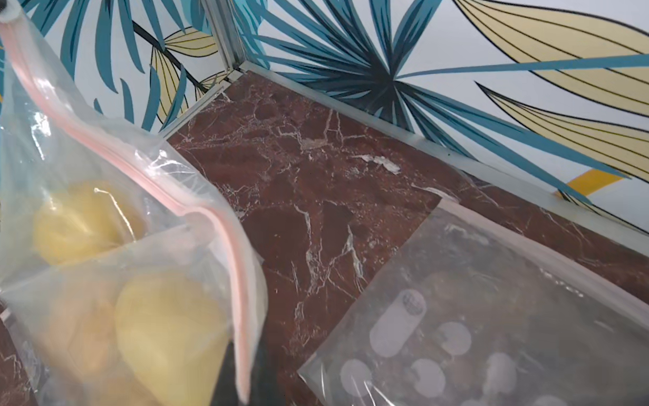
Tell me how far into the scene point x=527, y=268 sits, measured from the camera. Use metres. 0.370
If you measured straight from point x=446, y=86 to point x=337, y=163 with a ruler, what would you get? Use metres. 0.143
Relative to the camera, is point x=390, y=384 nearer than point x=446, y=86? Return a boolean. true
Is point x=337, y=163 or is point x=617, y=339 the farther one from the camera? point x=337, y=163
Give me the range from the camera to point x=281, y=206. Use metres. 0.431
